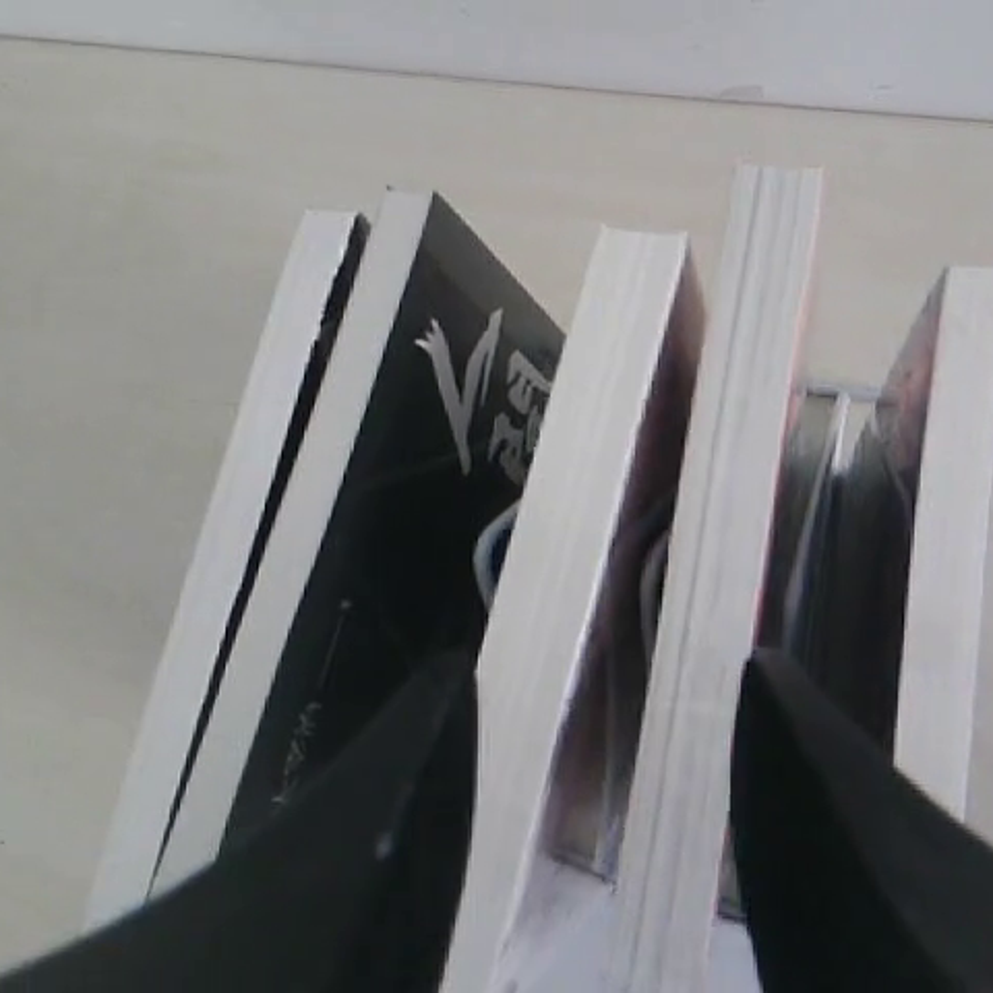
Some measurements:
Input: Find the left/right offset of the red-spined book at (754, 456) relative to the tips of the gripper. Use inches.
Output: My estimate is 1.0 in to the right.
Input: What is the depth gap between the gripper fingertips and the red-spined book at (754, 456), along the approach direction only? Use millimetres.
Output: Roughly 64 mm.
